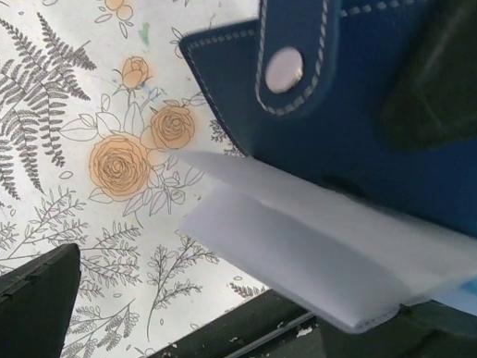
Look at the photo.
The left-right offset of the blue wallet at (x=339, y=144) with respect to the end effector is 0.044 metres right.
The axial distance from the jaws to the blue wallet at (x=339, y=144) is 0.007 metres.
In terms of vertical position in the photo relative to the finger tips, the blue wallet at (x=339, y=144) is further up.
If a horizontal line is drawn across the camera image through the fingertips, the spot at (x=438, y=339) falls below it.
